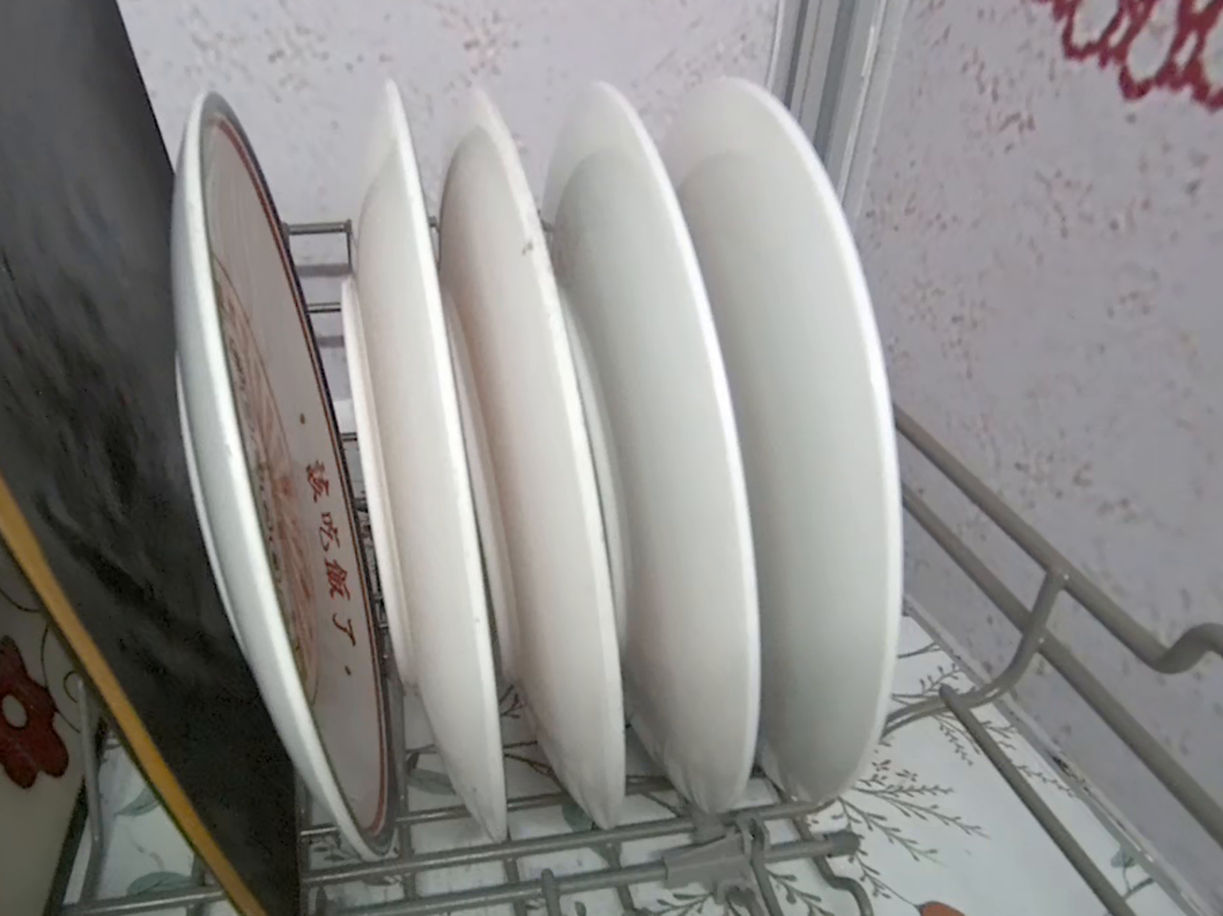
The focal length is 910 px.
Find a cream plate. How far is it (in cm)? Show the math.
Position in the image: (747, 174)
Edges: (741, 444), (890, 420)
Size in the image = sqrt((890 - 741)**2 + (444 - 420)**2) = 151 px
Physical size ~ 2.8 cm
Depth = focal length * physical size / size in the image = 910 * 2.8 / 151 = 16.9 cm
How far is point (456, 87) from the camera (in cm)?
43.6
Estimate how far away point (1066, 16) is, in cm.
33.1
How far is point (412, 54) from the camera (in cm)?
42.4
